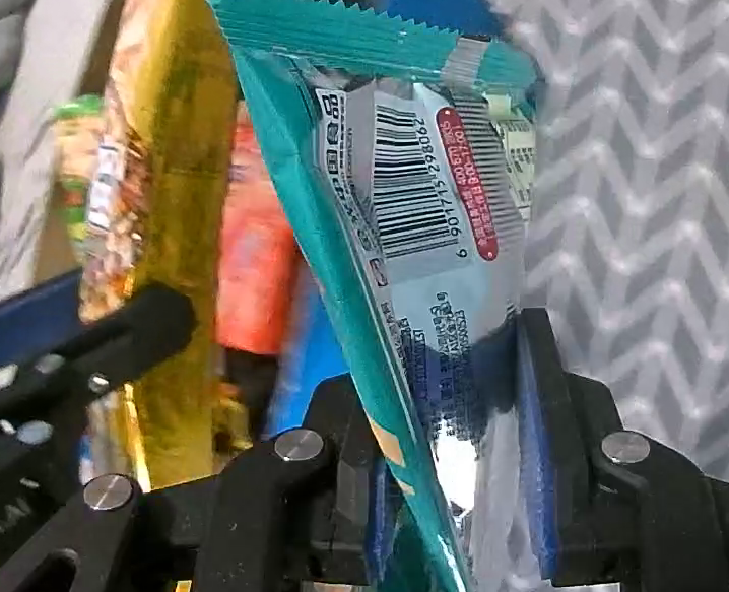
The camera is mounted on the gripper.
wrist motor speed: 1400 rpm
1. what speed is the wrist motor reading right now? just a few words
1400 rpm
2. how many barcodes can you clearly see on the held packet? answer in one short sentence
there's one barcode.
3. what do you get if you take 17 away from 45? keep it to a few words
it's 28
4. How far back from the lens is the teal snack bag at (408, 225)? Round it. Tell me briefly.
The estimated depth of the teal snack bag at (408, 225) from the camera is 9cm.
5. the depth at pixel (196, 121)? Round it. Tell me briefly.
From where the picture was taken, pixel (196, 121) is about 17cm away.
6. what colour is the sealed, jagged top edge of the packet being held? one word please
teal
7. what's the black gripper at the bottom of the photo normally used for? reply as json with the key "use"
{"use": "grabbing and holding objects"}
